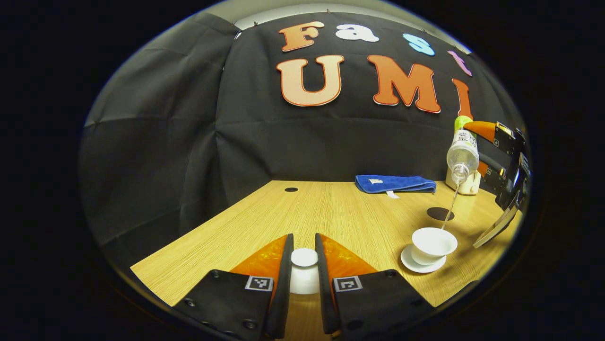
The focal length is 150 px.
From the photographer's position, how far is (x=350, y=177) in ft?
2.305

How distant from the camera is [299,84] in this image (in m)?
0.599

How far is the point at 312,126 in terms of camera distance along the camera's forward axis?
0.663 m

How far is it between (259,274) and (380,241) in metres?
0.278

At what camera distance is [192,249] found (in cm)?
20.4

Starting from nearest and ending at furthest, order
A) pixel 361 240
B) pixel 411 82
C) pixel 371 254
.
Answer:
pixel 371 254
pixel 361 240
pixel 411 82

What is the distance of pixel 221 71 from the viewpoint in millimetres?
541

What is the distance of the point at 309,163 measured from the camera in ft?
2.383

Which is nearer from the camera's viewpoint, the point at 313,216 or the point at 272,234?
the point at 272,234

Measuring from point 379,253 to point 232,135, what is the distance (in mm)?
763

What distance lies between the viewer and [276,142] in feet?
2.358

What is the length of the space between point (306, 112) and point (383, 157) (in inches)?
16.63

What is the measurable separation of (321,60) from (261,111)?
418 mm

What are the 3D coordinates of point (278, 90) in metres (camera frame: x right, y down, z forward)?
(-0.115, -0.452, 0.625)

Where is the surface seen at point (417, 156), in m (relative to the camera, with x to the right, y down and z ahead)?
(0.544, -0.092, 0.557)

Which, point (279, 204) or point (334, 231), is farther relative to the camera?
point (279, 204)

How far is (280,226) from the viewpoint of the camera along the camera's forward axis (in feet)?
1.131

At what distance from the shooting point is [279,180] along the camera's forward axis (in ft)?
2.603

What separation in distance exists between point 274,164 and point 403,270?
721mm

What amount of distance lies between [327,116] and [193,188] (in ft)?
2.269

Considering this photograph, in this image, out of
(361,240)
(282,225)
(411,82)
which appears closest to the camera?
(361,240)

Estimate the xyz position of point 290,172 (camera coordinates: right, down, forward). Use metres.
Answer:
(-0.059, -0.004, 0.764)

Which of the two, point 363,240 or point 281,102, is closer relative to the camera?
point 363,240
